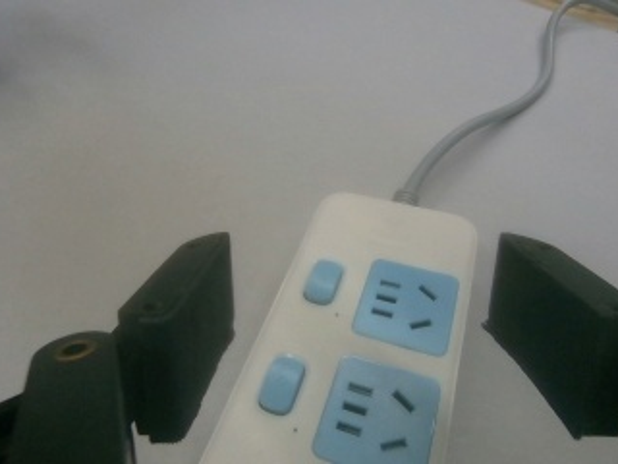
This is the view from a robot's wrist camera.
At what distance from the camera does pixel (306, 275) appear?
~0.166 m

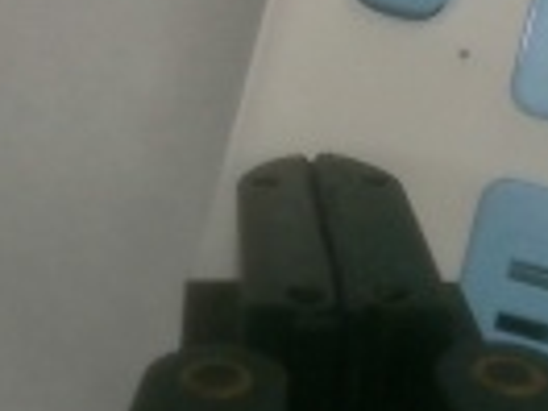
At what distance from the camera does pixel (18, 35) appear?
~0.141 m

